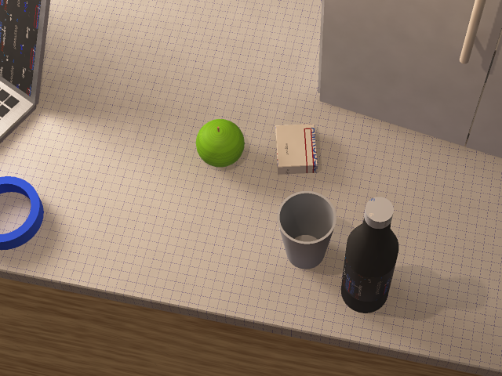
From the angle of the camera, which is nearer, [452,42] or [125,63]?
[452,42]

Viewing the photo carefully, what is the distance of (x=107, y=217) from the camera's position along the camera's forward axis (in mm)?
1262

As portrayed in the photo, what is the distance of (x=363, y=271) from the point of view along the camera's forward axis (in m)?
1.071

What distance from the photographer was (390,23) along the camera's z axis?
1.129m

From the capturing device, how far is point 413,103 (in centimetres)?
125.0

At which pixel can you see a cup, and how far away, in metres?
[306, 225], 1.215 metres

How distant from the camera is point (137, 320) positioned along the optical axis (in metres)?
2.024

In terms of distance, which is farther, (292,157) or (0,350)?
(0,350)

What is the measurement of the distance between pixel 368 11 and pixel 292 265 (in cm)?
33.9

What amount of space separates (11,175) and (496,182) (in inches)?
26.15

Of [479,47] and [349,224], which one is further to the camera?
[349,224]

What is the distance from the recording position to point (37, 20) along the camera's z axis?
1.255 m

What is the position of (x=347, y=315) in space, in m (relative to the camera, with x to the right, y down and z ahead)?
(0.121, 0.161, 1.183)

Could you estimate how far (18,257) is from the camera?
123.8 cm

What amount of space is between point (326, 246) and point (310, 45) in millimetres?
358

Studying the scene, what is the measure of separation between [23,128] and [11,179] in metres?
0.099

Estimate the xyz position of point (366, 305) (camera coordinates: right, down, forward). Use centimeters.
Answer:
(14.3, 14.5, 115.8)

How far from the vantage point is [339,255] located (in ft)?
4.009

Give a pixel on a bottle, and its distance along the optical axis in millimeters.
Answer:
(370, 258), 1050 millimeters
